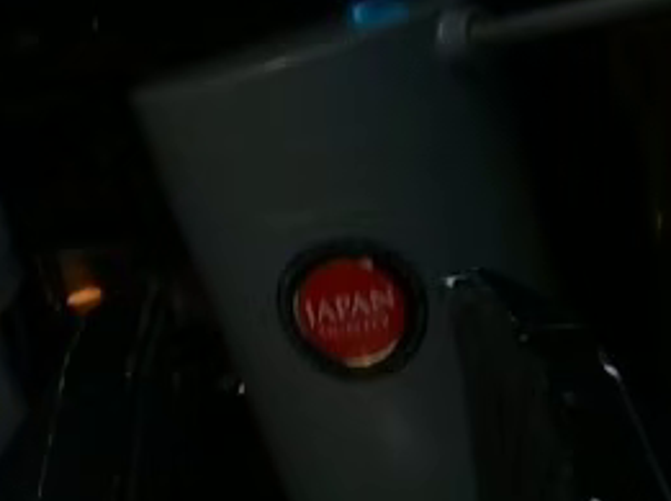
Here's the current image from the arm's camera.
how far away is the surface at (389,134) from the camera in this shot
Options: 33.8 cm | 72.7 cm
33.8 cm
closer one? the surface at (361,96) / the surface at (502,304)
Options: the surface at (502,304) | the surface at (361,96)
the surface at (502,304)
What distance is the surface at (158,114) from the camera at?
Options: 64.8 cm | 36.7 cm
36.7 cm
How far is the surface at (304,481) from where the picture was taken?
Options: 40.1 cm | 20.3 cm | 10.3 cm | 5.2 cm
40.1 cm
